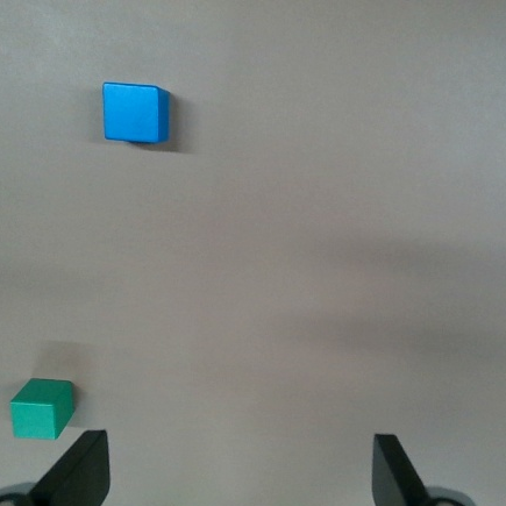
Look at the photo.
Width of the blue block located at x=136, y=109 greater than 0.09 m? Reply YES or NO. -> NO
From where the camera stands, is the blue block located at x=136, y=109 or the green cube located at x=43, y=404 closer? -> That's the blue block.
